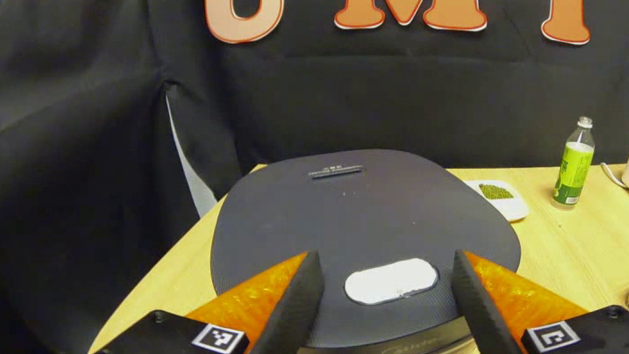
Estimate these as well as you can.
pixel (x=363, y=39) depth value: 60.1 cm
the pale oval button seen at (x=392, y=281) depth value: 15.3 cm
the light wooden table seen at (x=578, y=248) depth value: 30.4 cm
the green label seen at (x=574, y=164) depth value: 35.8 cm
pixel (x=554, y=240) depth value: 34.3 cm
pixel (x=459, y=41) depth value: 52.5 cm
